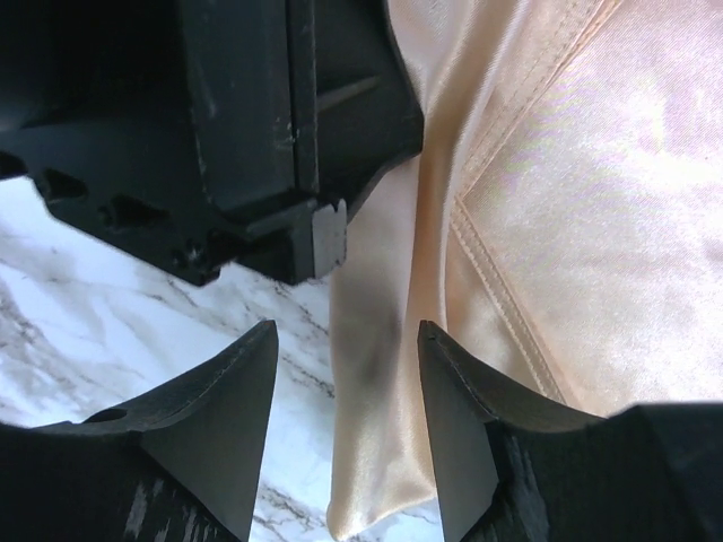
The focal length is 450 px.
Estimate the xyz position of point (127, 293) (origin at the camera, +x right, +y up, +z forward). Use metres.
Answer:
(-0.108, -0.009, 0.200)

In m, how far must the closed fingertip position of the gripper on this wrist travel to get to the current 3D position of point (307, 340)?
0.047

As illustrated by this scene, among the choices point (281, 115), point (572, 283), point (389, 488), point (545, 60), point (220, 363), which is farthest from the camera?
point (389, 488)

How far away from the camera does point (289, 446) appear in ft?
0.700

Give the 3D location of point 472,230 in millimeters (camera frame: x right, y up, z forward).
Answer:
(40, 16, 163)

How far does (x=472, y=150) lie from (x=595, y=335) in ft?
0.278

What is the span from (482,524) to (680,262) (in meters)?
0.131

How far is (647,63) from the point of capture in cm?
13.6

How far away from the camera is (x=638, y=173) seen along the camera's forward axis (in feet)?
0.482

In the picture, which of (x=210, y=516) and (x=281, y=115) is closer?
(x=281, y=115)

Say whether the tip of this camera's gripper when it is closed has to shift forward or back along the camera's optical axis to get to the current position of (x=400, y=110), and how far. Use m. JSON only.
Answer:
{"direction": "back", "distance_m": 0.031}

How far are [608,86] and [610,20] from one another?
19 mm

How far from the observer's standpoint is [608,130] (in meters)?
0.144

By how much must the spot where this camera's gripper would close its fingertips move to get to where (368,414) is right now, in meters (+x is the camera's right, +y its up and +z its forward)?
(0.008, -0.035, 0.021)

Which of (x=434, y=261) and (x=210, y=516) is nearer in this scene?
(x=210, y=516)

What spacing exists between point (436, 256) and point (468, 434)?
91 mm

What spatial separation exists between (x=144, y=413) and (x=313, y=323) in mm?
114

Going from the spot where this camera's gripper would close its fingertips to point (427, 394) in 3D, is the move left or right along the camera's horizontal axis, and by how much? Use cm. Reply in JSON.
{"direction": "right", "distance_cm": 2.4}

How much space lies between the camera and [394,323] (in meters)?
0.167

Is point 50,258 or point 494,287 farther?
point 50,258

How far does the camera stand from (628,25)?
13.4 cm

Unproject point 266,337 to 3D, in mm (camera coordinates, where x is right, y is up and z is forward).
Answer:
(-29, -19, 131)

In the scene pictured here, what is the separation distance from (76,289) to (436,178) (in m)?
0.172

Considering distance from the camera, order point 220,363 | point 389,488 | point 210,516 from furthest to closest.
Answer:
point 389,488 → point 220,363 → point 210,516

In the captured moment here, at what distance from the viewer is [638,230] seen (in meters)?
0.153

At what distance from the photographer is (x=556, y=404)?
0.079 m

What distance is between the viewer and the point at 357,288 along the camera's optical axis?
0.165 meters
